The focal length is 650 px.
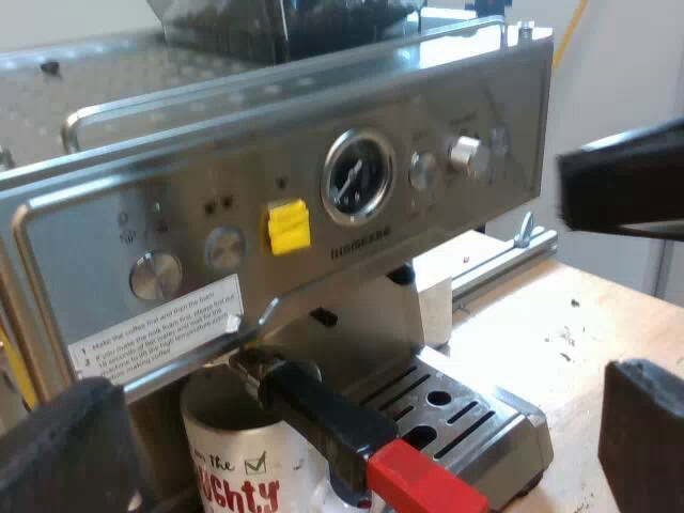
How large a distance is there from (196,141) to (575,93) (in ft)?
4.536

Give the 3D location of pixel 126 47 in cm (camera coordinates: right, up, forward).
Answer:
(-13.6, 13.7, 39.6)

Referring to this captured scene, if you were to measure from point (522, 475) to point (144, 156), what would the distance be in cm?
35.9

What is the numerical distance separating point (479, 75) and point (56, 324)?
0.745 ft

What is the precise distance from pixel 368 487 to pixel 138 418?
0.180m

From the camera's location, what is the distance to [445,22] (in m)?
0.369

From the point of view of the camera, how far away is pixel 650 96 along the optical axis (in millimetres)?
1298

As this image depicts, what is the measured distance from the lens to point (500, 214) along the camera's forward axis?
37.9cm

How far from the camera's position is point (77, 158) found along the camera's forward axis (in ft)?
0.674

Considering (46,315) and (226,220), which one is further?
(226,220)

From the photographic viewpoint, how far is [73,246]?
0.692 feet

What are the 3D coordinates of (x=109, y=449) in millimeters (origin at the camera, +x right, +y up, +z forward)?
(-41, -30, 111)

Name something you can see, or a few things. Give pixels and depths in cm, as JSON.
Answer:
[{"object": "steel espresso machine", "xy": [245, 161], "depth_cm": 24.7}]

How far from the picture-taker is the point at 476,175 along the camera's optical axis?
0.338m

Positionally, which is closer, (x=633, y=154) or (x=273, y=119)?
(x=633, y=154)

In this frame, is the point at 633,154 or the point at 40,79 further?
the point at 40,79

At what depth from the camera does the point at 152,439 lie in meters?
0.395

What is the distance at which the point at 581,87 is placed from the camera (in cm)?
142.5
